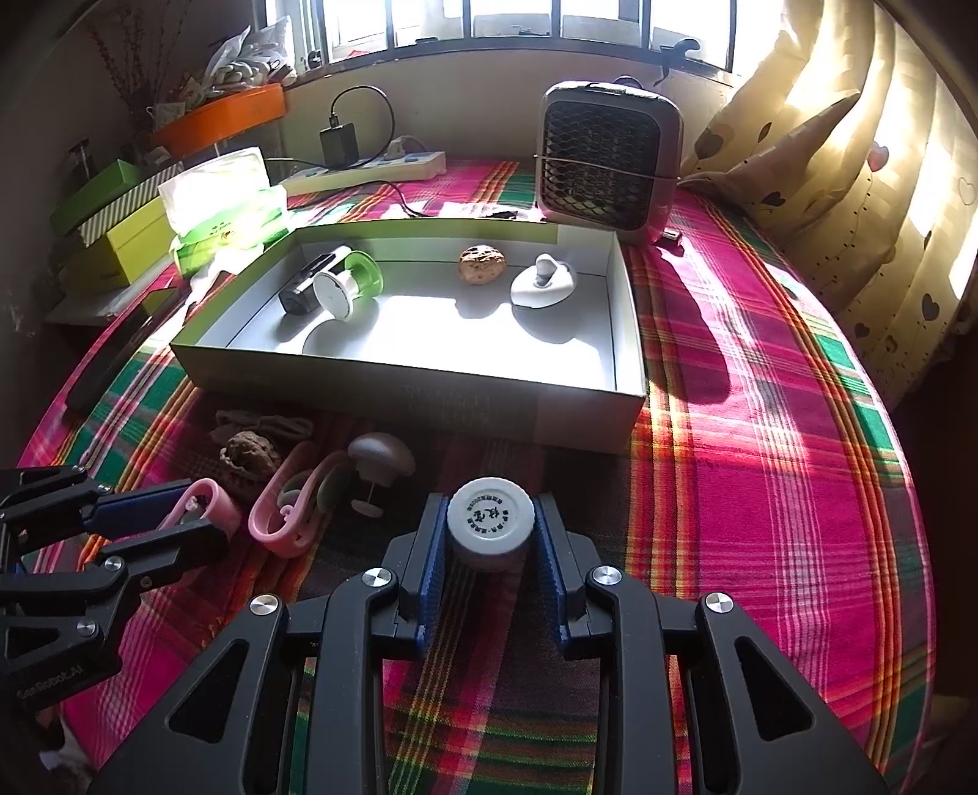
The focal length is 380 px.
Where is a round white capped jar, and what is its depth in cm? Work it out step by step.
Position in the image: (491, 523)
Opposite edges: (447, 524), (534, 524)
Size in pixels = 534 − 447 = 87 px
Actual size ≈ 2.6 cm
Depth = focal length × actual size / size in pixels = 380 × 2.6 / 87 = 11.4 cm
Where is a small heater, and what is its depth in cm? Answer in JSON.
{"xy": [609, 156], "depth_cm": 22.2}
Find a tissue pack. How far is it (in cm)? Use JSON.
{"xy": [224, 196], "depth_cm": 28.1}
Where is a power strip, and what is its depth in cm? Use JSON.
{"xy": [367, 169], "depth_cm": 41.0}
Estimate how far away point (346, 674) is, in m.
0.050
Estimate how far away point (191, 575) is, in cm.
10.7
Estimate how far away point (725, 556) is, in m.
0.117
